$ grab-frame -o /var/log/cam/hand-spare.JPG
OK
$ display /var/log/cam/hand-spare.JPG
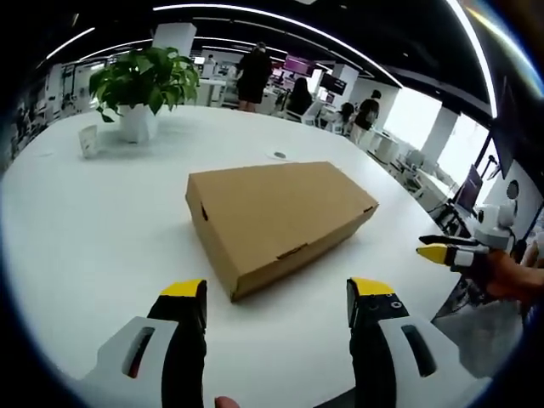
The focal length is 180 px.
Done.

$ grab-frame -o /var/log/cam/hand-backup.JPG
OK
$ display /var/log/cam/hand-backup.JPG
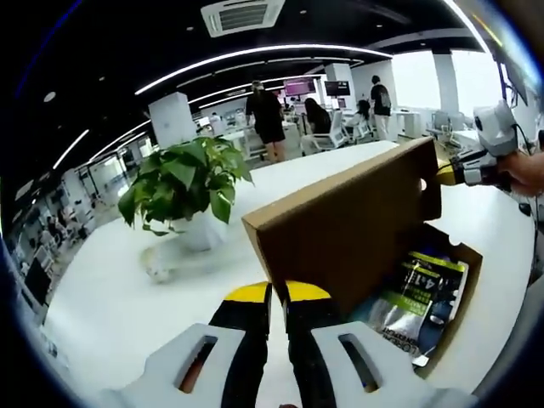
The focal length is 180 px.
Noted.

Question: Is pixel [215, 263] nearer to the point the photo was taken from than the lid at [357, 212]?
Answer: No.

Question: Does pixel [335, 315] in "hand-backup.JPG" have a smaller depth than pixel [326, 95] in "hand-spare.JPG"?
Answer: Yes.

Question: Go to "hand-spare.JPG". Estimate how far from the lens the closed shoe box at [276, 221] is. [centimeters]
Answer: 20.2 centimeters.

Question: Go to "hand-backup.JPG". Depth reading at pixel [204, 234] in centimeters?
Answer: 44.0 centimeters.

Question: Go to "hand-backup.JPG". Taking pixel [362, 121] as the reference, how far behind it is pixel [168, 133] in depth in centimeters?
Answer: 134.4 centimeters.

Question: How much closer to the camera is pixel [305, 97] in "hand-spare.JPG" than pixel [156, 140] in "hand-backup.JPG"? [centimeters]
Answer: 171.2 centimeters.

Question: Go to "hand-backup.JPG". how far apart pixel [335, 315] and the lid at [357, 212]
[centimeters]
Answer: 11.0 centimeters.

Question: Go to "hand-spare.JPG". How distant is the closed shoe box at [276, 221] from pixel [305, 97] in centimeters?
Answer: 291.9 centimeters.

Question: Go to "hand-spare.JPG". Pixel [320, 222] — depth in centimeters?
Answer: 22.2 centimeters.

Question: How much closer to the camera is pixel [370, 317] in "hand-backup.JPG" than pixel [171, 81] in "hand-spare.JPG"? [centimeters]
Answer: 18.6 centimeters.

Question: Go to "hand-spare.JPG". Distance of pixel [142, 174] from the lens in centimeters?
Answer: 31.4 centimeters.

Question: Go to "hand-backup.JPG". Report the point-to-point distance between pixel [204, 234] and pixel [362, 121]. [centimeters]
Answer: 343.9 centimeters.

